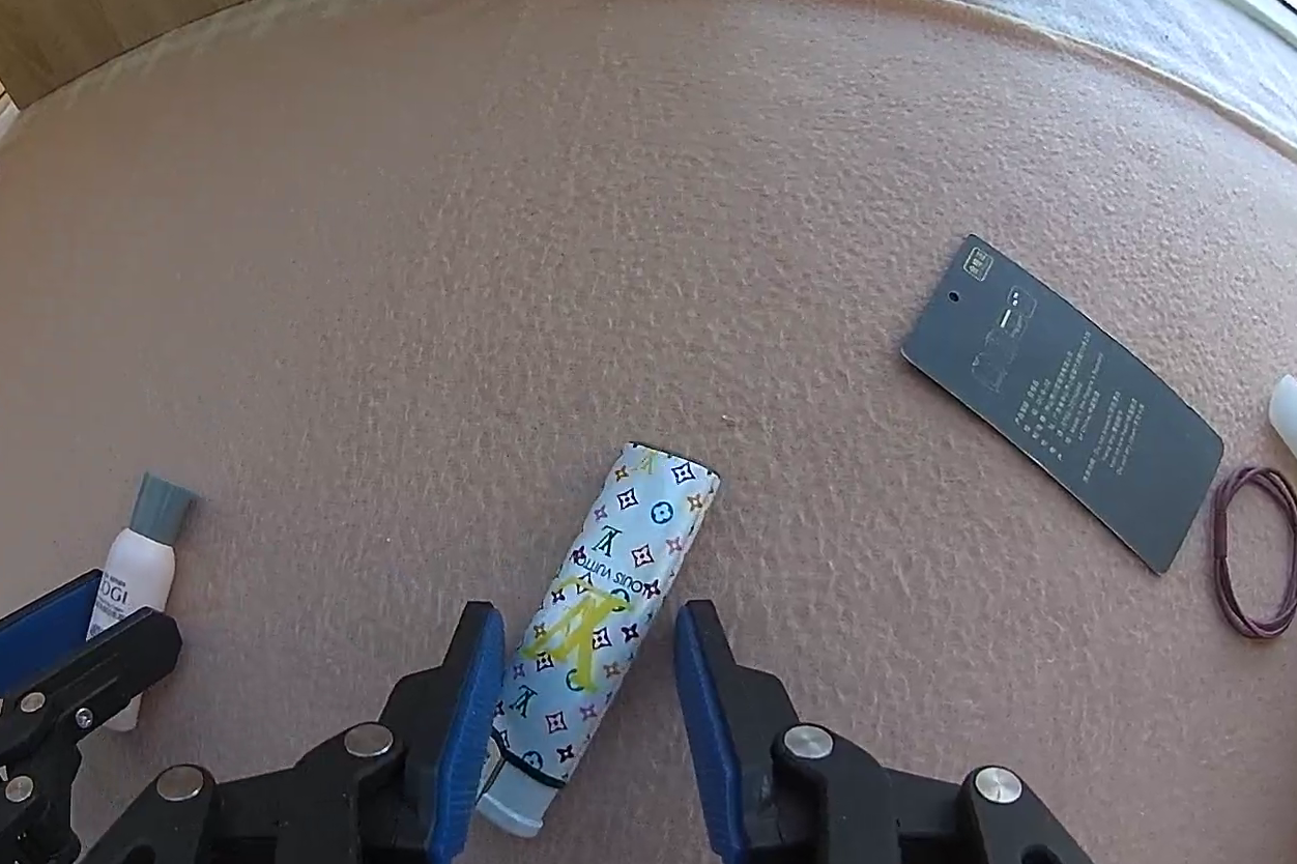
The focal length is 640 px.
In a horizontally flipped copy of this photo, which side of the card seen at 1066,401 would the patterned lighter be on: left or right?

right

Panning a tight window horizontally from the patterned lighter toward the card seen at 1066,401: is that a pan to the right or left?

right

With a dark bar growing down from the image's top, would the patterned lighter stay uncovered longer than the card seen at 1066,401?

yes

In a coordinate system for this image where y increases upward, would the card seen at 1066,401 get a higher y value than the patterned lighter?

yes

